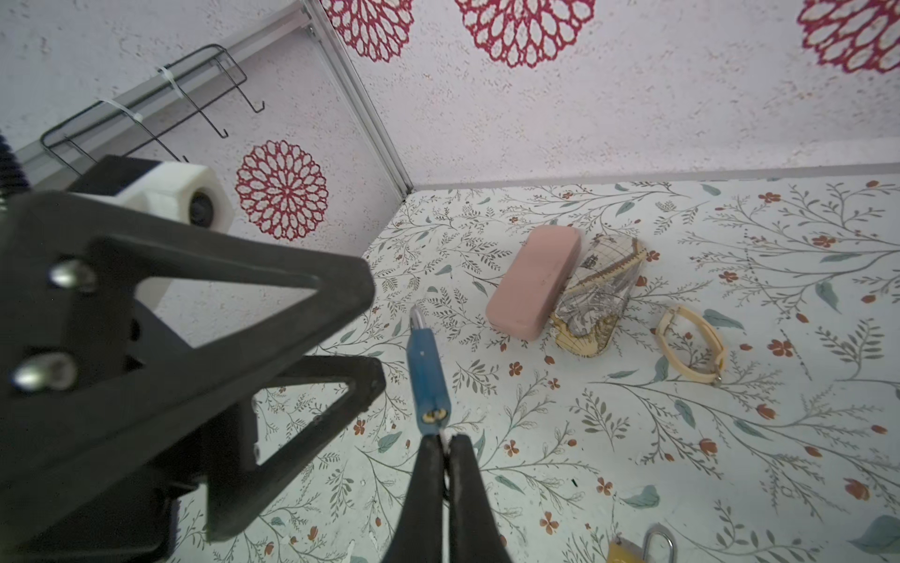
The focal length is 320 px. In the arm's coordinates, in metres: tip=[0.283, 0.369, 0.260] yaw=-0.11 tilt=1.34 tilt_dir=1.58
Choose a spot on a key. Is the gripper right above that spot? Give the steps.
Key: at (447, 462)
Where the gripper would land: below the image
Offset right in the image ≈ 0.005 m
Offset up in the image ≈ -0.005 m, after correcting for the viewing angle (in raw pixels, the point is above the landing spot)
Image right, in the arm's axes = (cos(yaw), sin(yaw)) = (cos(-0.11), sin(-0.11)) = (0.994, -0.110)
Image up, in the arm's axes = (-sin(yaw), cos(yaw)) = (0.110, 0.994)
Move = offset right · image right + offset up · image up = 0.005 · (0.994, -0.110) + (-0.005) · (0.110, 0.994) = (0.004, -0.006) m
Target = tip + move = (0.283, 0.369) + (0.004, -0.006) = (0.287, 0.363) m
Length of the move = √(0.004² + (-0.006)²) = 0.007 m
Lined up (within 0.02 m)? 0.007 < 0.02, so yes
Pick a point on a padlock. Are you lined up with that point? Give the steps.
Padlock: at (428, 385)
Where the gripper would land: below the image
Offset right in the image ≈ 0.000 m
Offset up in the image ≈ 0.014 m
Image right, in the arm's axes = (cos(yaw), sin(yaw)) = (cos(-0.11), sin(-0.11)) = (0.994, -0.110)
Image up, in the arm's axes = (-sin(yaw), cos(yaw)) = (0.110, 0.994)
Move = offset right · image right + offset up · image up = 0.000 · (0.994, -0.110) + 0.014 · (0.110, 0.994) = (0.002, 0.014) m
Target = tip + move = (0.283, 0.369) + (0.002, 0.014) = (0.285, 0.383) m
Length of the move = √(0.002² + 0.014²) = 0.014 m
Lined up (within 0.02 m)? 0.014 < 0.02, so yes
